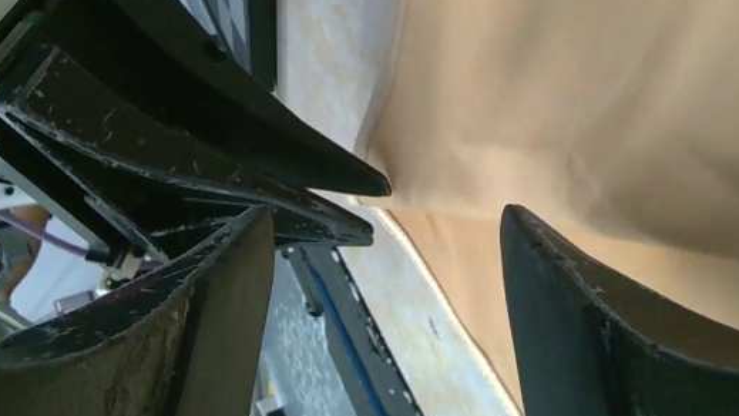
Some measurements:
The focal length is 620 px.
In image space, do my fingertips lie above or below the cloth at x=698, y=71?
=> In the 2D image, the fingertips are below the cloth at x=698, y=71.
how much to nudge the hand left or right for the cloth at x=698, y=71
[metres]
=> Should be 0.065 m to the right.
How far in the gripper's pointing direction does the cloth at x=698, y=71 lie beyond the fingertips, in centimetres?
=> Close to 1.2 cm.
